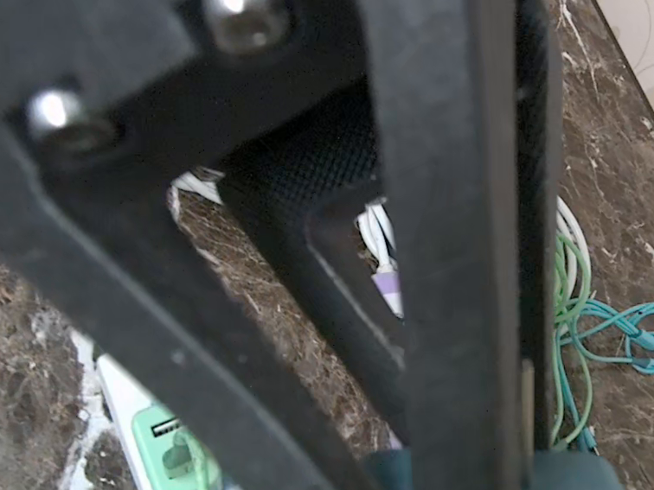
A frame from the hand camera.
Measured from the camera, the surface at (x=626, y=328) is 41.1 centimetres away.
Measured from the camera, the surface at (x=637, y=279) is 46.3 centimetres away.
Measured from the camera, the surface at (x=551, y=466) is 7.6 centimetres away.
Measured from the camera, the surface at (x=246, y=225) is 11.9 centimetres away.
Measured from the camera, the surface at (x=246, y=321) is 7.4 centimetres away.
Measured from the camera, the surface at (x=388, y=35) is 5.1 centimetres away.
